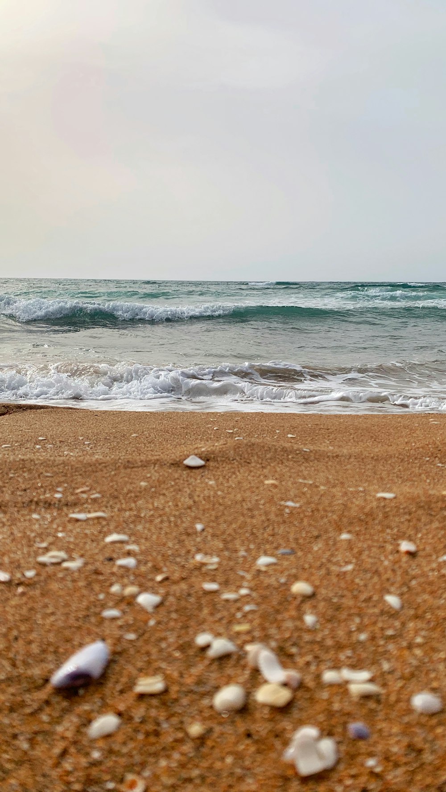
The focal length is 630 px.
- Depth of the seashell near <82, 666> from the viewer? Roughly is fine. Tell me briefly.
- It's about 26 centimeters away.
